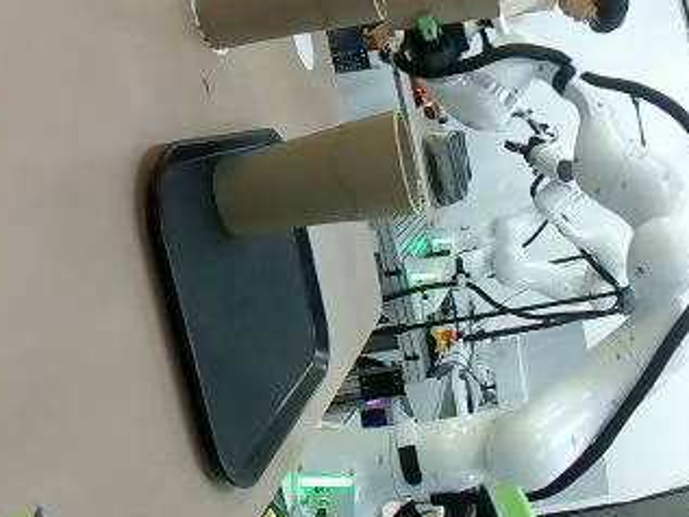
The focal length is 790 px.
Tell me if pixel (477, 359) is nearer to the camera than 200 inches. (Y/N)
Y
Tell me if pixel (398, 472) is nearer to the camera than 30 inches. (Y/N)
N
Tell me if pixel (179, 83) is nearer to the camera than 20 inches. (Y/N)
N
Tell me if pixel (242, 255) is nearer to the camera than 20 inches. (Y/N)
N
Tell me if pixel (305, 352) is nearer to the camera than 10 inches. (Y/N)
N
Tell me if pixel (81, 18) is nearer to the camera than 30 inches. (Y/N)
Y
How far back from the lens is pixel (398, 203)? Round it. Answer in a sentence.
The camera sees pixel (398, 203) at a depth of 24 inches.
